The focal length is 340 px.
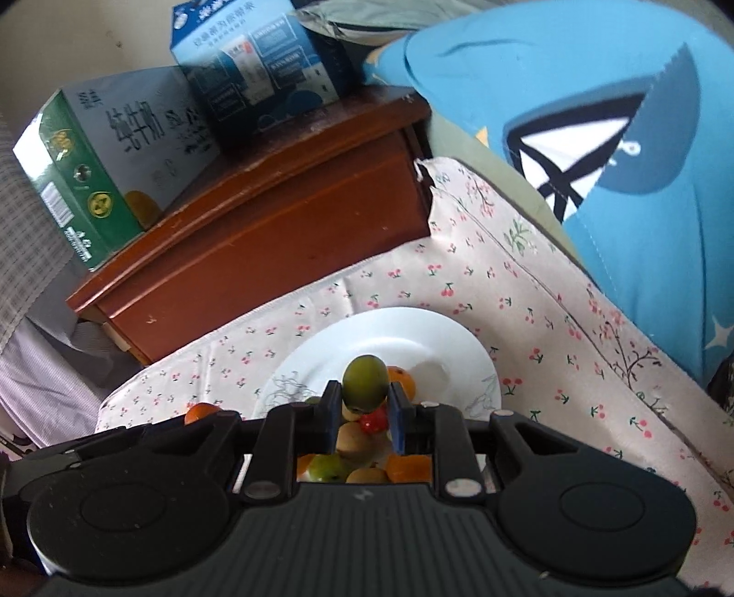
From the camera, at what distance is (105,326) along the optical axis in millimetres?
510

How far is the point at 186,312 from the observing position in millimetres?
389

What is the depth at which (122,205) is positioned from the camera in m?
0.277

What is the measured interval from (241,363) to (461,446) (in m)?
0.329

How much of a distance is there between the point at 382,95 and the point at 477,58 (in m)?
0.185

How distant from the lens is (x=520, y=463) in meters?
0.062

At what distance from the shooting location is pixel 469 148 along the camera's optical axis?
236 mm

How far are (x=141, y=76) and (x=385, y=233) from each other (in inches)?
16.37

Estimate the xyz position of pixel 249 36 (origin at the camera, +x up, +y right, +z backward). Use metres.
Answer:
(0.402, -0.166, -0.364)

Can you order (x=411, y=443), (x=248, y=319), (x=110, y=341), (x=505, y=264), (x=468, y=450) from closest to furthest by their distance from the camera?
(x=468, y=450)
(x=411, y=443)
(x=505, y=264)
(x=248, y=319)
(x=110, y=341)

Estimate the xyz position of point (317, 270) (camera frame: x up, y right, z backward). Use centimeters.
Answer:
(4.5, -5.3, -39.5)

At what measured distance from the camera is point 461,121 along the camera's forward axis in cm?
22.2

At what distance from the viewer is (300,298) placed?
39.7 cm

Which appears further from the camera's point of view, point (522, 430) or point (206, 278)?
point (206, 278)

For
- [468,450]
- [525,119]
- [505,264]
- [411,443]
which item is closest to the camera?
[468,450]

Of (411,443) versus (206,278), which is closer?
(411,443)

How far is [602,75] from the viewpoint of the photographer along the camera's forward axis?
0.082m

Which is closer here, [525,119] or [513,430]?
[513,430]

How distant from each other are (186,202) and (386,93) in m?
0.240

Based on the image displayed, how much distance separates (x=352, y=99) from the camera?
1.198ft

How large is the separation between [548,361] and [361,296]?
201mm

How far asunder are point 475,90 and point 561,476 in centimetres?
22.0

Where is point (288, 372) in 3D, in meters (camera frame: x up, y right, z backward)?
(-0.058, -0.069, -0.308)
